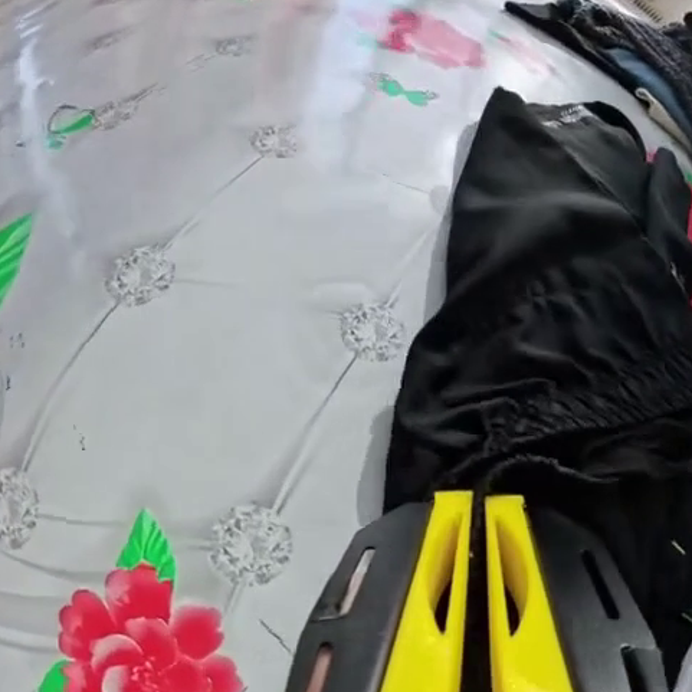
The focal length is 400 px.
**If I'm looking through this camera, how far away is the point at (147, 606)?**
13.2 cm

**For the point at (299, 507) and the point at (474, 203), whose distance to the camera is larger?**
the point at (474, 203)

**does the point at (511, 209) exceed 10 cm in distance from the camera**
yes

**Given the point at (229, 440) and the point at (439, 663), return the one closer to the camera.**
the point at (439, 663)

